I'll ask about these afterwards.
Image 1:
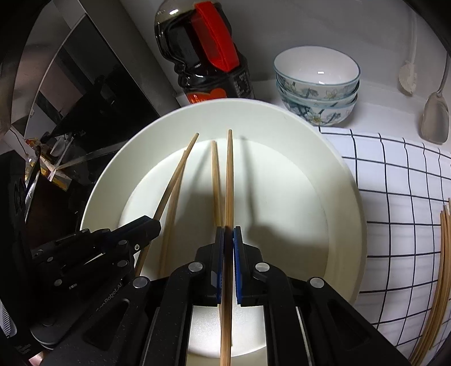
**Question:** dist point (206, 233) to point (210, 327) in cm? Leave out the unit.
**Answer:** 9.7

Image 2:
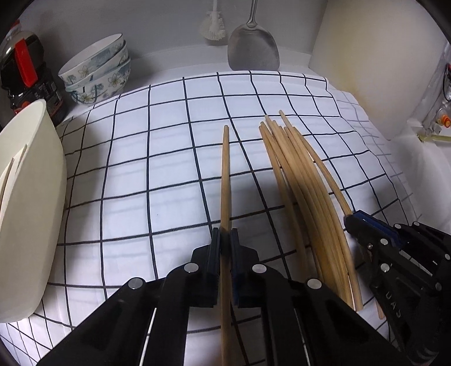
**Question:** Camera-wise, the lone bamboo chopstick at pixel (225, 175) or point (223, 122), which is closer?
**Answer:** lone bamboo chopstick at pixel (225, 175)

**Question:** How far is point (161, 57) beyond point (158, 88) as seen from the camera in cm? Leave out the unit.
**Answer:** 6.1

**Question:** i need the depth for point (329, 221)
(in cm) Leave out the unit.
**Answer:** 13.2

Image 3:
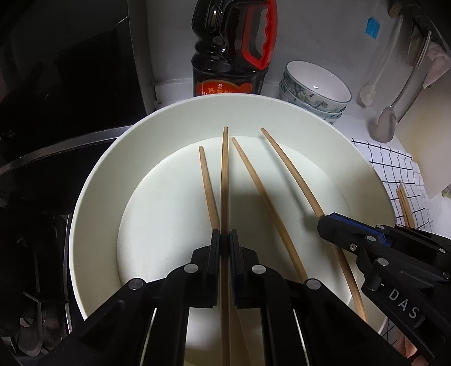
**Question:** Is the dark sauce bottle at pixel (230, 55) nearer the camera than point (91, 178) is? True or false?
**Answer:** False.

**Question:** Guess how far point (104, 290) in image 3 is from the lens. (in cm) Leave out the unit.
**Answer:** 9.5

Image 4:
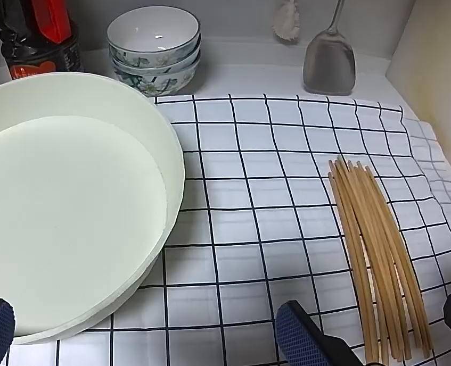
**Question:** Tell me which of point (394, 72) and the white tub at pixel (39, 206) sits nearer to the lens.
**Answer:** white tub at pixel (39, 206)

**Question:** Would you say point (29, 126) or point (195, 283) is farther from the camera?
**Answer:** point (29, 126)

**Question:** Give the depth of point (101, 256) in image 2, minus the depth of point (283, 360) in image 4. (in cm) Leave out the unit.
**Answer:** -13.9

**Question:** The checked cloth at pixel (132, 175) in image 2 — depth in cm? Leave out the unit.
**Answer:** 15.1

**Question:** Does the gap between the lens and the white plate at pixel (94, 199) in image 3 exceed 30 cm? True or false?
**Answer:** False.

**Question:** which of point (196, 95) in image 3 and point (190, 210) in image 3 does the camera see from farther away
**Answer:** point (196, 95) in image 3

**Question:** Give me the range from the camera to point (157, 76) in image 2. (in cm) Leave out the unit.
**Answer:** 26.8

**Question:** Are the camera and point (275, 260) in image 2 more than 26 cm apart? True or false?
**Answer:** False.

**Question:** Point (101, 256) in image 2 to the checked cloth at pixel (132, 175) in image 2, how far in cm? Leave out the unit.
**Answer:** 8.0

